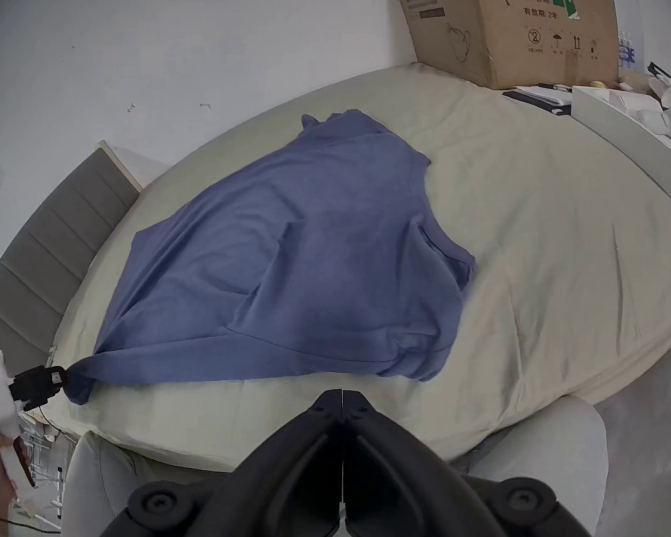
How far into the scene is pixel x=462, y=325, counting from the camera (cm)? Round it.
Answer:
19 cm
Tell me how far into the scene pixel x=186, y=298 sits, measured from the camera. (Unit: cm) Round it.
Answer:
32 cm
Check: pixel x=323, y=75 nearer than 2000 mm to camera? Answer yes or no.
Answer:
yes
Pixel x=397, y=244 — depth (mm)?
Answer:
251 mm
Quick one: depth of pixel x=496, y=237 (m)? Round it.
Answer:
0.22 m
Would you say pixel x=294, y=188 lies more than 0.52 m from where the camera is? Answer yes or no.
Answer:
no
